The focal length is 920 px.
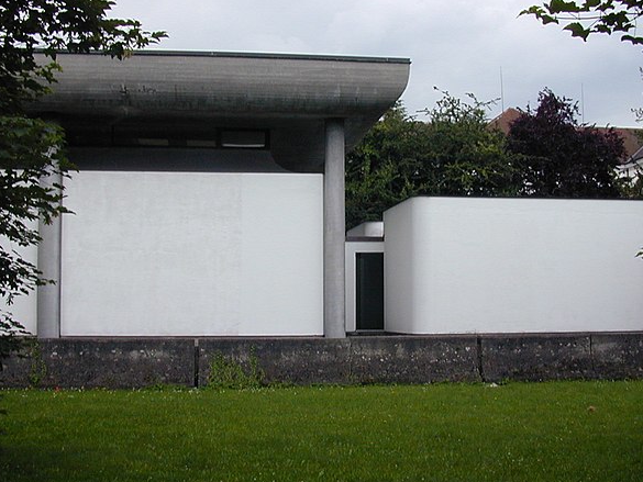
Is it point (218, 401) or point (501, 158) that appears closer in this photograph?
point (218, 401)

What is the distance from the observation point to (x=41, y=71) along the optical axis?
8293 millimetres

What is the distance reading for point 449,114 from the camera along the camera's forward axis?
39.7 metres

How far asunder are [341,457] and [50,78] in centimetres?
446

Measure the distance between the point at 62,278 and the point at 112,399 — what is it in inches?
175

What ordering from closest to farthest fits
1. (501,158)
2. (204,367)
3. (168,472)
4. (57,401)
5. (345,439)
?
(168,472) → (345,439) → (57,401) → (204,367) → (501,158)

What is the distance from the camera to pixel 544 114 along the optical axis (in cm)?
3835

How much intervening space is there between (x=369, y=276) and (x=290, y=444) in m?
12.0

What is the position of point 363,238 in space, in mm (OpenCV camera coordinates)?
(993, -53, 21732)

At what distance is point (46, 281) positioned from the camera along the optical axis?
8417mm

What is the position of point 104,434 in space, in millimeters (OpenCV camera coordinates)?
(-2418, 2161, 10314)

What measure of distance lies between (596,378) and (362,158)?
24.3 meters

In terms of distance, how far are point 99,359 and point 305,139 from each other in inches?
304

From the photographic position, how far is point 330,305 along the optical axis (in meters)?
17.4

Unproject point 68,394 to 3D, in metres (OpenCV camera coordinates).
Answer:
(-3.90, 2.37, 14.24)

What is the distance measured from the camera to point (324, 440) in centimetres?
977

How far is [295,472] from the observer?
8181 mm

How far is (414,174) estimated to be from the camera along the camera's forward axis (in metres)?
39.0

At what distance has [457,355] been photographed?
16.3 meters

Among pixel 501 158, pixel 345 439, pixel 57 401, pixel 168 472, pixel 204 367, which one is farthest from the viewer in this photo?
pixel 501 158

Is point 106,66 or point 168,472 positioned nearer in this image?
point 168,472

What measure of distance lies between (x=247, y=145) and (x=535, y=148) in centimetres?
2186

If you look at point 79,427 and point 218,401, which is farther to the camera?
point 218,401
